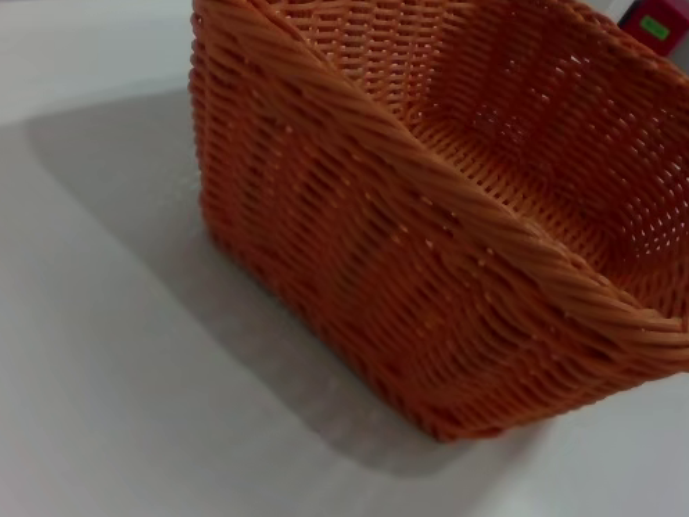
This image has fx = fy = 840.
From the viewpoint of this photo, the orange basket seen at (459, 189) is 21 centimetres away.
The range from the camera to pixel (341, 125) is 23 centimetres.
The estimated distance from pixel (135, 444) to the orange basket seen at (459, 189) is 11 centimetres.
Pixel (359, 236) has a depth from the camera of 25 centimetres.
